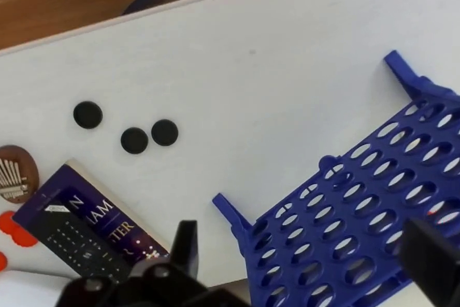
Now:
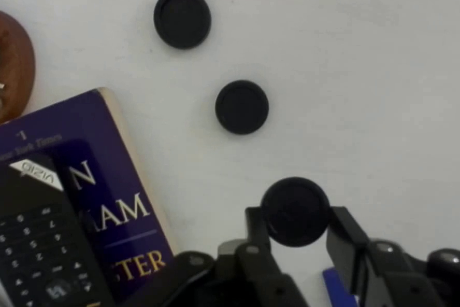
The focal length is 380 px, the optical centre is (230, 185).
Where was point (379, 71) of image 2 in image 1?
[187, 98]
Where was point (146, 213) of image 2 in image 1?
[111, 207]
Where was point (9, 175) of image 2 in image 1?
[45, 214]
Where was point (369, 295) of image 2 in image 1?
on the gripper
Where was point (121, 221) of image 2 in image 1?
[102, 215]
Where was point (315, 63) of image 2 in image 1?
[156, 107]
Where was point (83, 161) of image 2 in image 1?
[74, 195]
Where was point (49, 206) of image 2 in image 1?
[67, 220]
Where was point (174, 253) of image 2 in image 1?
[133, 220]
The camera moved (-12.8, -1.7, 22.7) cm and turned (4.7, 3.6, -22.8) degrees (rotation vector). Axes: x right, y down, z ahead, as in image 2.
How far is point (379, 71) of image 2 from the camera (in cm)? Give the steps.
Match in image 1: (187, 98)
Lens distortion: small
Corrected for the turn = (187, 98) rotated by (-4.7, -3.6, 22.8) degrees = (195, 115)
Shift in x = 195 − 379 = -184 px
Pixels from centre = 195 − 230 = -35 px
Depth = (focal length × move right − pixels from centre × move ahead) ÷ shift = (380 × (-12.8) − (-35) × 22.7) ÷ (-184) = (-4864 − (-794.5)) ÷ (-184) = -4069.5 ÷ (-184) = 22.1 cm
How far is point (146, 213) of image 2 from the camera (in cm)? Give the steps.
Match in image 1: (111, 207)
Lens distortion: small
Corrected for the turn = (111, 207) rotated by (-4.7, -3.6, 22.8) degrees = (79, 184)
Shift in x = 79 − 146 = -67 px
Pixels from centre = 79 − 230 = -151 px
Depth = (focal length × move right − pixels from centre × move ahead) ÷ shift = (380 × (-12.8) − (-151) × 22.7) ÷ (-67) = (-4864 − (-3427.7)) ÷ (-67) = -1436.3 ÷ (-67) = 21.4 cm
